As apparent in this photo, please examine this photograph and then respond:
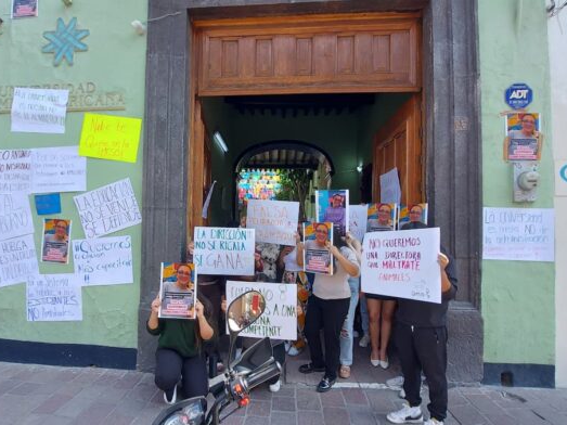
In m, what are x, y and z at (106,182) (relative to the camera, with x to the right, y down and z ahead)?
(-1.92, -0.32, 4.37)

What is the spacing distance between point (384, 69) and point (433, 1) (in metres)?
0.78

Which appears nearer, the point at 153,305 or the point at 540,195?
the point at 153,305

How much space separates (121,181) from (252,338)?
7.12 ft

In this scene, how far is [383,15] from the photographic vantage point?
4.52 m

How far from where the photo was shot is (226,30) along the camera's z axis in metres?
4.67

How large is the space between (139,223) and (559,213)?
13.9 feet

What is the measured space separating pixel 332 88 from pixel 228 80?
1177 mm

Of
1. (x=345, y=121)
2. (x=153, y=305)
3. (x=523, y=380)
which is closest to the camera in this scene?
(x=153, y=305)

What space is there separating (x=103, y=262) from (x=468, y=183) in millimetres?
3855

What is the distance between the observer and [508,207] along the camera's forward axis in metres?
4.16

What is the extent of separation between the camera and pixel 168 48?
4.38 meters

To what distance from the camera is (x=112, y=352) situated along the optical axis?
427cm

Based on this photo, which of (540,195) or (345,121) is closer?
(540,195)

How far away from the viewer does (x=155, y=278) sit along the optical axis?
14.0 feet

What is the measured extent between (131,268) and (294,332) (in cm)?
187

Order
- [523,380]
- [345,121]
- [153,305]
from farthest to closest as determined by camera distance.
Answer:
[345,121], [523,380], [153,305]

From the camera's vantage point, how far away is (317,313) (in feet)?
13.4

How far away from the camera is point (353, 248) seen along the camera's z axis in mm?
3886

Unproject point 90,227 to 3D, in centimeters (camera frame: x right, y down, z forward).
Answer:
(-210, 16, 436)

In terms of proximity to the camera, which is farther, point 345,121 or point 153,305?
point 345,121

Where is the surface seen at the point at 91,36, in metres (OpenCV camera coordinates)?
(-2.14, -1.96, 4.46)

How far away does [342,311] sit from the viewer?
3962mm
